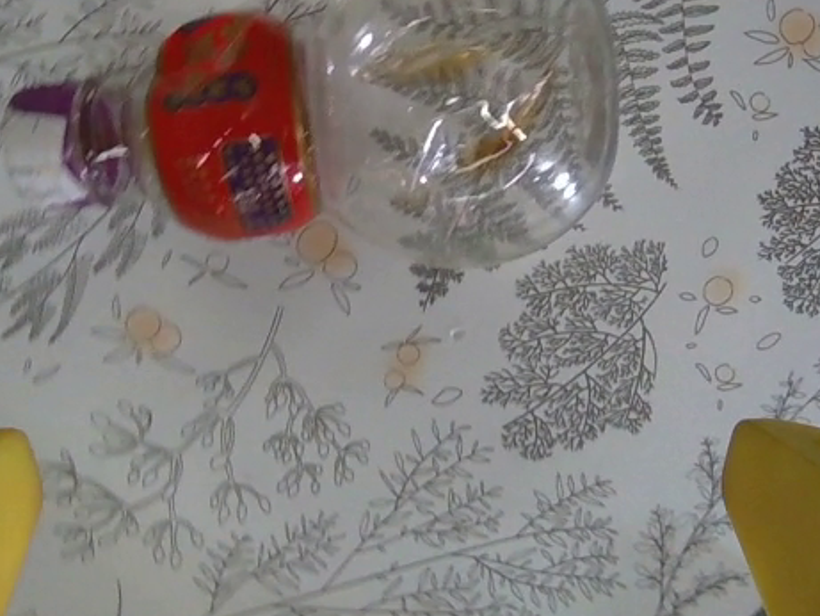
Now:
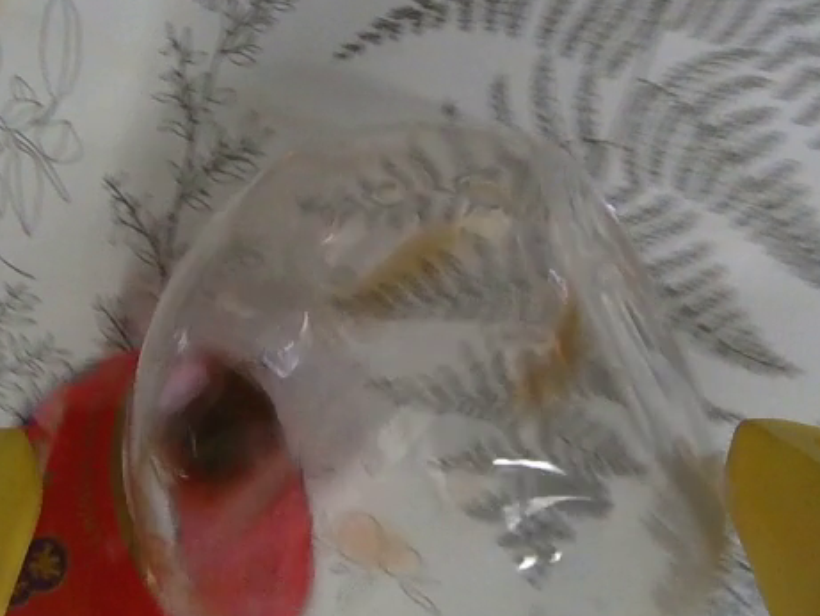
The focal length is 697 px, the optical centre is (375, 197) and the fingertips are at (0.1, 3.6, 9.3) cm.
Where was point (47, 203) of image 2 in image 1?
out of view
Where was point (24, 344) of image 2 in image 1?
[134, 20]
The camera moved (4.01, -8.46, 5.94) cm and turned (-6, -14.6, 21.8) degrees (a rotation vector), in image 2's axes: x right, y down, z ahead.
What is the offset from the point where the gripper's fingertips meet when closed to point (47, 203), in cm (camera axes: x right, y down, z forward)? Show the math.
In image 1: out of view, so can't triangulate
Estimated depth ≈ 14.3 cm
Right of the camera = (x - centre x) · depth / focal length = (47 - 375) · 14.3 / 697 = -6.7 cm
Down from the camera = (y - centre y) · depth / focal length = (203 - 197) · 14.3 / 697 = 0.1 cm
From the fingertips = (right, down, depth) - fingertips = (-6.7, 0.1, 14.3) - (0.1, 3.6, 9.3) = (-6.8, -3.5, 5.0) cm
Between the fingers? no
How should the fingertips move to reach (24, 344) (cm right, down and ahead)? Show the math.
In image 1: (134, 20)
Lens distortion: small
Without the rotation = (134, 20) rotated by (6, 14.6, -21.8) degrees = (254, 22)
Parallax in y = 22 - 344 = -322 px
Pixels from centre = 22 - 197 = -175 px
Depth = (focal length · move down - pixels from centre · move ahead) / parallax = (697 · (-8.46) - (-175) · 5.94) / (-322) = (-5896.62 - (-1039.5)) / (-322) = -4857.12 / (-322) = 15.1 cm
Right of the camera = (x - centre x) · depth / focal length = (24 - 375) · 15.1 / 697 = -7.6 cm
Down from the camera = (y - centre y) · depth / focal length = (344 - 197) · 15.1 / 697 = 3.2 cm
From the fingertips = (right, down, depth) - fingertips = (-7.6, 3.2, 15.1) - (0.1, 3.6, 9.3) = (-7.7, -0.4, 5.8) cm
Between the fingers? no
